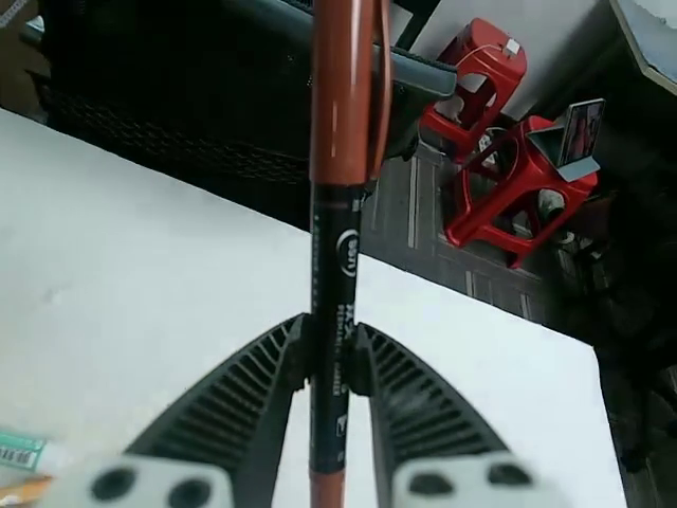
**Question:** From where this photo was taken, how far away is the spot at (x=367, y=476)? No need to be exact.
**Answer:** 397mm

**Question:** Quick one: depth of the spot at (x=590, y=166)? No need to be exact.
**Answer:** 1612mm

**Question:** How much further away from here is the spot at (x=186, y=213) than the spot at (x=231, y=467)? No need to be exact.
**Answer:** 367mm

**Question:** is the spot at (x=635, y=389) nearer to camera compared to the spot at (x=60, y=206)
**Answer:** no

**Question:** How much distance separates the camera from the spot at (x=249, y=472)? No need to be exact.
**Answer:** 84mm

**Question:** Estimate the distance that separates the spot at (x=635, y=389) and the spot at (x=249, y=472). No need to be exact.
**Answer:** 1949mm

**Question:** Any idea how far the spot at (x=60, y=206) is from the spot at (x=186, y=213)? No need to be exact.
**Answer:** 101mm

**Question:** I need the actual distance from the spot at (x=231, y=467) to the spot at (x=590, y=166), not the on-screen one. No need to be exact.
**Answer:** 1773mm

